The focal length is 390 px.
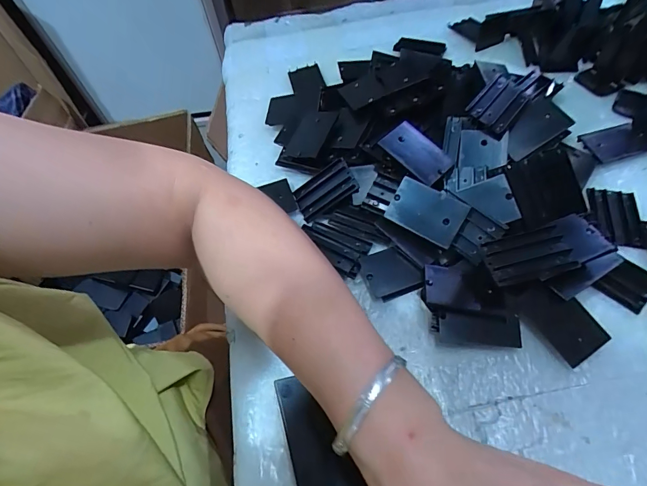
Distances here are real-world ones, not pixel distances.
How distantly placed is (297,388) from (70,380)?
126mm

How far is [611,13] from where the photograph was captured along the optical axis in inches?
16.50

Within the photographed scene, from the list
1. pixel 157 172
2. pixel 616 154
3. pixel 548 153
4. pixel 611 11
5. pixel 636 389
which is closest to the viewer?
pixel 157 172

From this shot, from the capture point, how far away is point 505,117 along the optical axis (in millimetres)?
313

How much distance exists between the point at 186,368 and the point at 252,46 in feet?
1.244

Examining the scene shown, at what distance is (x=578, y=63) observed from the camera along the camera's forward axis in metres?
0.416

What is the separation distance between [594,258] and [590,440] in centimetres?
11.6

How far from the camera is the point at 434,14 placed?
461 mm

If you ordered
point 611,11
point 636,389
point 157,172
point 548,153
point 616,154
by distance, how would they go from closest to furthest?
point 157,172
point 636,389
point 548,153
point 616,154
point 611,11

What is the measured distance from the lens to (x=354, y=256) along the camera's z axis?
315 millimetres

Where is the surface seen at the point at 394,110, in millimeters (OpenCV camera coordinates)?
(61, -114, 338)

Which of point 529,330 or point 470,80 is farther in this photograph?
point 470,80

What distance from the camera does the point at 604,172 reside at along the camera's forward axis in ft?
1.117

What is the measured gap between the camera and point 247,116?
1.367 feet

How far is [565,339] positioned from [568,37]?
1.027 feet

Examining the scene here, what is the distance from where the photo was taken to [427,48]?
1.343 ft

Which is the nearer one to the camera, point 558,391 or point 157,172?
point 157,172

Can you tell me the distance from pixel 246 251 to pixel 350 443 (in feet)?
0.366

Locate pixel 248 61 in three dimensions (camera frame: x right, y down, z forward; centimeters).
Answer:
(-8.9, -21.5, 46.6)

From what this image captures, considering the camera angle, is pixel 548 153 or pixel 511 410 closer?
pixel 511 410

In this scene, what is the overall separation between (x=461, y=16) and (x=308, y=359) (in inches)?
17.95

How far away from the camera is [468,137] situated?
320mm

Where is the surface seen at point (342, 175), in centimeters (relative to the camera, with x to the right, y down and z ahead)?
(1.7, -5.8, 33.4)
